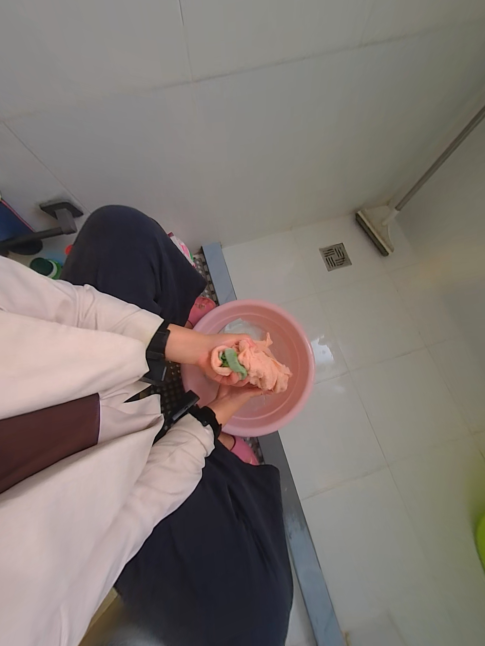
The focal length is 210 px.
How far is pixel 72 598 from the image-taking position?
0.521ft

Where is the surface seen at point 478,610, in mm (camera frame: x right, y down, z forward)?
(625, 764, 550)

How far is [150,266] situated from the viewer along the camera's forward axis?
0.36 metres

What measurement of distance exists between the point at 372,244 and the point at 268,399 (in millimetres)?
736

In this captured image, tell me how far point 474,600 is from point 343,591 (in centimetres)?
33.8

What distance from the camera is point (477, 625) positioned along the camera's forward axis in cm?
53.5

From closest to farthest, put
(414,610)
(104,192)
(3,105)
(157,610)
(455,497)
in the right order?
(157,610) < (3,105) < (104,192) < (414,610) < (455,497)

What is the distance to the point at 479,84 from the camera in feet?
1.58

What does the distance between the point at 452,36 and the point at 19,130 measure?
78.4 centimetres

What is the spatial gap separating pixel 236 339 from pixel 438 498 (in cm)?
93.2

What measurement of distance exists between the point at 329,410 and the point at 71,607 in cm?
70.5

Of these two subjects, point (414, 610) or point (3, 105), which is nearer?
point (3, 105)

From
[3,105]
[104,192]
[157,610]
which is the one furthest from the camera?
[104,192]

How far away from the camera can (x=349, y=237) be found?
33.46 inches

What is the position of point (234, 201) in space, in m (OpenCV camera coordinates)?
(-0.025, -0.370, 0.631)

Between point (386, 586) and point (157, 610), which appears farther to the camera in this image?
point (386, 586)

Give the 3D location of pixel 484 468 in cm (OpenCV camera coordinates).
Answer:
(77.1, 46.4, 66.0)

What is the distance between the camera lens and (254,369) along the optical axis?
359 mm

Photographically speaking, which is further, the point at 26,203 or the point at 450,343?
the point at 450,343

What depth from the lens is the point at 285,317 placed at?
1.917 ft

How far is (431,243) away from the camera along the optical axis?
74.1 cm

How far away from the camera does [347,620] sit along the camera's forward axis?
580 mm

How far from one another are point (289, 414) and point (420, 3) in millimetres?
793
